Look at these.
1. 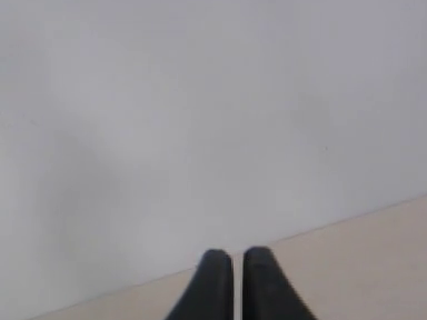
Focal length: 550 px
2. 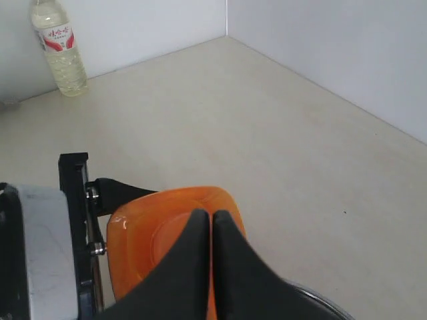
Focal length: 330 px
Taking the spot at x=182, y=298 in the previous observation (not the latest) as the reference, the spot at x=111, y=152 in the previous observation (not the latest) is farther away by 0.629 meters.
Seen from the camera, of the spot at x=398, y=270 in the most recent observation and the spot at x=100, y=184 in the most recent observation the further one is the spot at x=398, y=270 in the most recent observation.
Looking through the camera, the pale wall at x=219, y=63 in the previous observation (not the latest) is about 0.662 meters away.
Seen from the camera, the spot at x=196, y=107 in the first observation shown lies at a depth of 0.687 meters.
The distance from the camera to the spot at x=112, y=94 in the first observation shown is 0.693 meters.
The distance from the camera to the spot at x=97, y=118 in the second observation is 0.696 meters.
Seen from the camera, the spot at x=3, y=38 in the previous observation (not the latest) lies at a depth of 0.685 meters.
